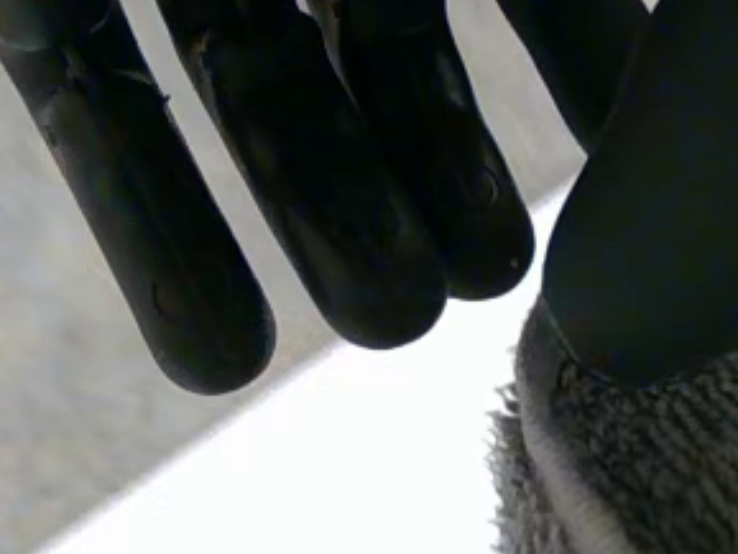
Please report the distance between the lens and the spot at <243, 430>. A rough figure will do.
632 millimeters, roughly.

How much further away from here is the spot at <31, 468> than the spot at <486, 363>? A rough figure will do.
That's about 93 millimeters.

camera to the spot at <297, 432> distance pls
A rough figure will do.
583 millimeters from the camera.

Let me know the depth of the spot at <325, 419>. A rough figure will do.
Close to 581 millimeters.

